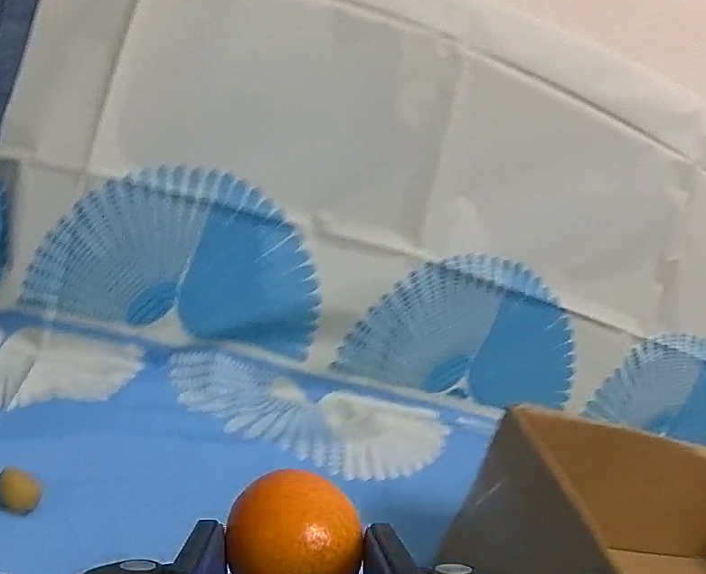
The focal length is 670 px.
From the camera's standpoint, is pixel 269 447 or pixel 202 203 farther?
pixel 202 203

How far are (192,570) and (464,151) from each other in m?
0.599

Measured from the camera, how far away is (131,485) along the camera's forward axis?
42.9 centimetres

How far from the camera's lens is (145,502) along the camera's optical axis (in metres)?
0.419

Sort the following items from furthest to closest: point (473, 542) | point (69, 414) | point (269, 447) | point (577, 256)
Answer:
point (577, 256)
point (269, 447)
point (69, 414)
point (473, 542)

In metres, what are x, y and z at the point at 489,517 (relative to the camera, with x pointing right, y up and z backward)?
(0.089, -0.144, -0.405)

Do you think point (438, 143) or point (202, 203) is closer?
point (202, 203)

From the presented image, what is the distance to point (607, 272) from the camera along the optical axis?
2.366 feet

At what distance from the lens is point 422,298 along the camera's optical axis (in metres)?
0.661

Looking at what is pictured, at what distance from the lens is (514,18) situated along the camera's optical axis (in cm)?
66.9

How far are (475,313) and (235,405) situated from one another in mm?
260

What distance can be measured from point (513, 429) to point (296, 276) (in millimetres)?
283

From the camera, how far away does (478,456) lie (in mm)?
623

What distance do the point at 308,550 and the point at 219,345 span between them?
1.642ft

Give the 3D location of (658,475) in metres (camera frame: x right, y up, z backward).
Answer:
(0.240, -0.138, -0.471)

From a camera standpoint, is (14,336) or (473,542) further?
(14,336)

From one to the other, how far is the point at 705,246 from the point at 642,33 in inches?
12.26

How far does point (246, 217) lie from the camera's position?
61.1 cm

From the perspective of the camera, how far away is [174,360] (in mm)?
607

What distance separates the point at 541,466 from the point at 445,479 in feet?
0.701

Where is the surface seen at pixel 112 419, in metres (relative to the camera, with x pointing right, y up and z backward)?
(-0.188, -0.101, -0.496)

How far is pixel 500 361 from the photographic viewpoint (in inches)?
27.50

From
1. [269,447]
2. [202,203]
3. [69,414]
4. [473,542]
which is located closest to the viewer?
[473,542]
